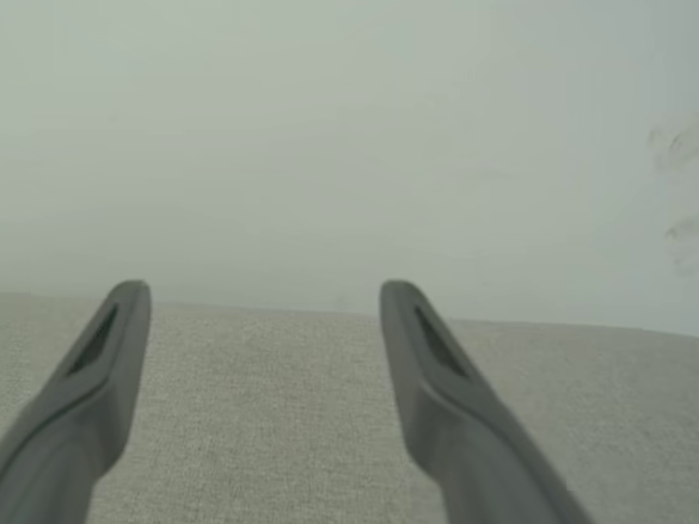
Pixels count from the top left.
Compute the depth of the spot at x=463, y=142 in camera coordinates. Answer: 60.3 centimeters
Depth of the spot at x=541, y=263 from the viewer? Answer: 65.6 centimeters
Determine whether the spot at x=602, y=48 or the spot at x=607, y=314 is closer to the camera. Answer: the spot at x=602, y=48
In three-dimensional space, how far apart are the spot at x=463, y=142 and the spot at x=541, y=263? Answer: 16.0 centimeters
For the log: distance between the spot at x=602, y=48 and the spot at x=504, y=133? Answer: 11.1 centimeters
what depth is the spot at x=504, y=133 at Answer: 60.1 centimeters
I want to know how far the spot at x=362, y=272 is from the camera. Answer: 65.6 centimeters
